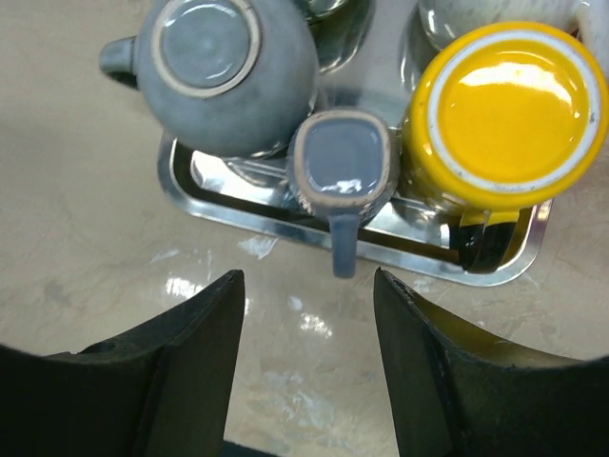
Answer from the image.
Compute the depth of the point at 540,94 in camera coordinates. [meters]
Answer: 0.158
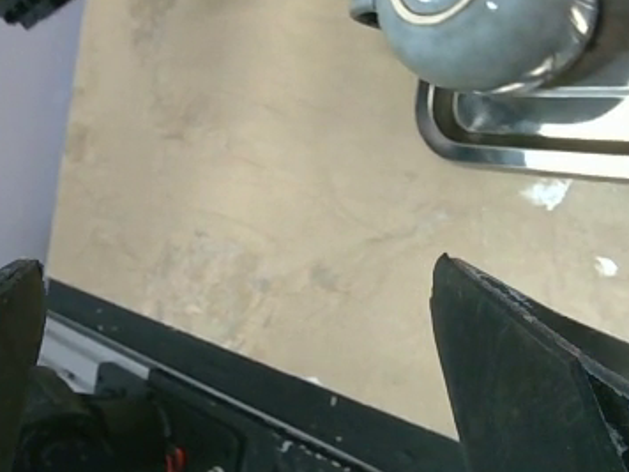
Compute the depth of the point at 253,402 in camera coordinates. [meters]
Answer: 0.511
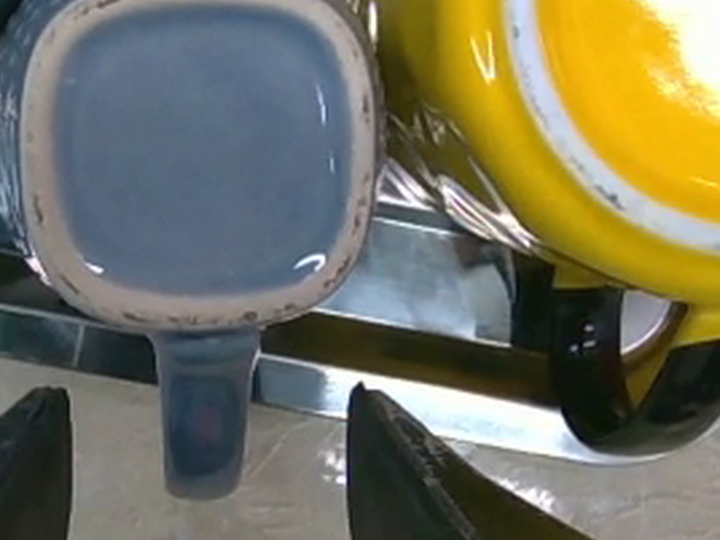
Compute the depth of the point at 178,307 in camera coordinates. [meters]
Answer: 0.127
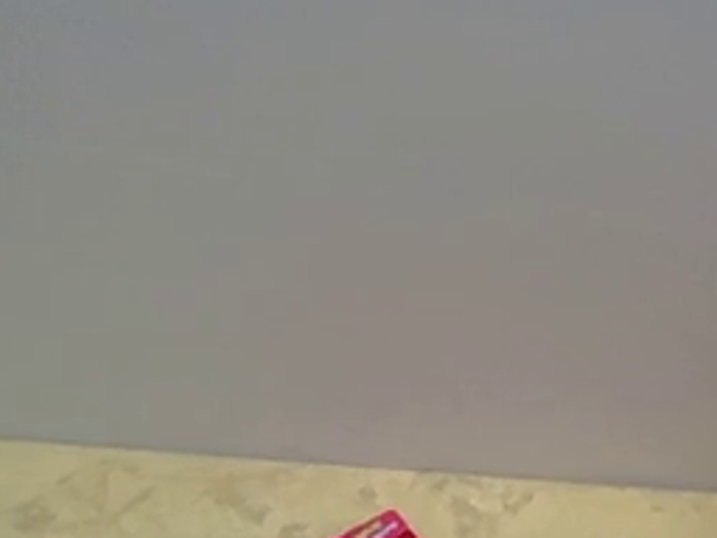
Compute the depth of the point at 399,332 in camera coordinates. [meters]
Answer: 0.688
